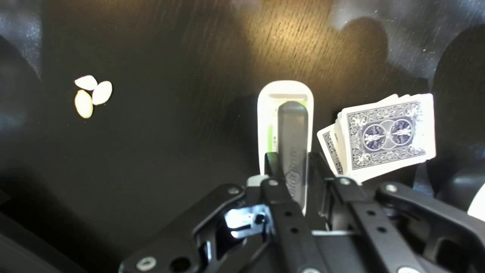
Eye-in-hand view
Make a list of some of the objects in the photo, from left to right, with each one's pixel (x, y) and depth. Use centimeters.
- white pumpkin seed: [83, 105], 23.0 cm
- white pumpkin seed: [88, 82], 22.8 cm
- white pumpkin seed: [102, 92], 23.1 cm
- blue playing card: [376, 135], 25.9 cm

